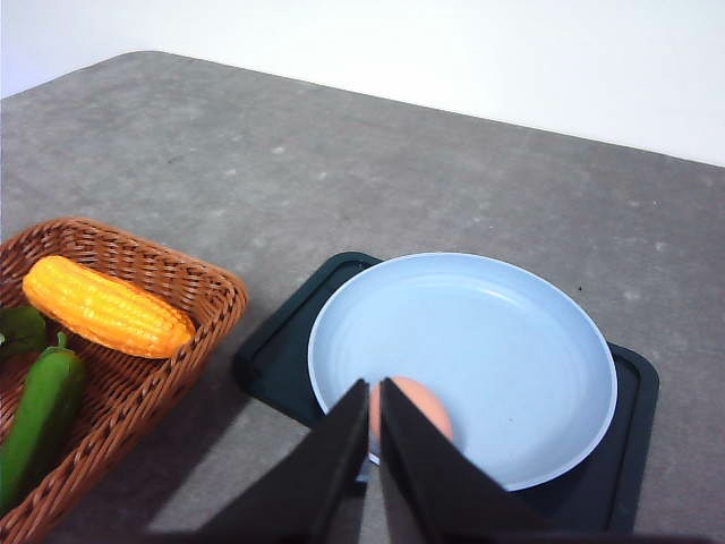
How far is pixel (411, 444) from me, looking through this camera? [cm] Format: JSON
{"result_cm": 8.9}
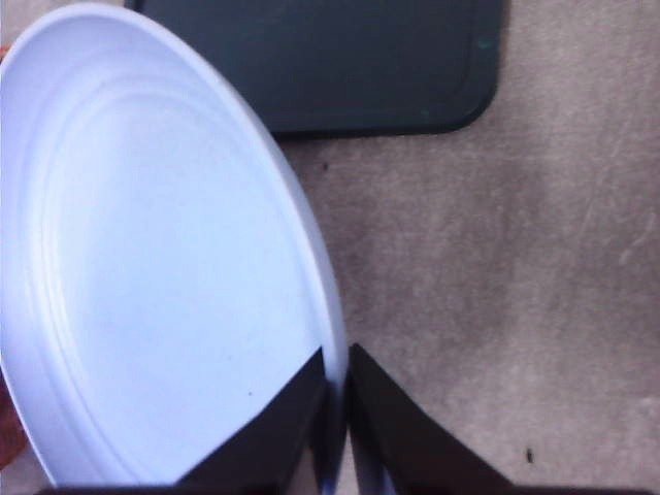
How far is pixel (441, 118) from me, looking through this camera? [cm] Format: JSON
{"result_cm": 22.1}
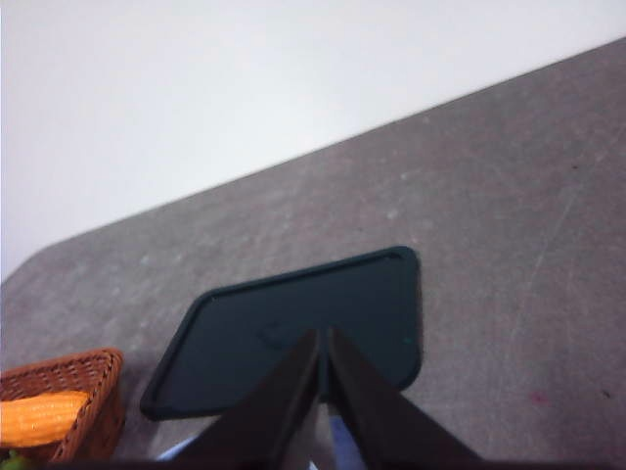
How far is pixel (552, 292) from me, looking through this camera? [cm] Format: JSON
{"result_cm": 33.3}
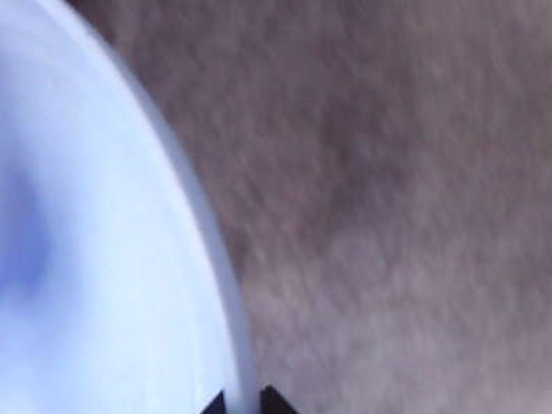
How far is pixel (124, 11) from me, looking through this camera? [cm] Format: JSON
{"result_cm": 28.4}
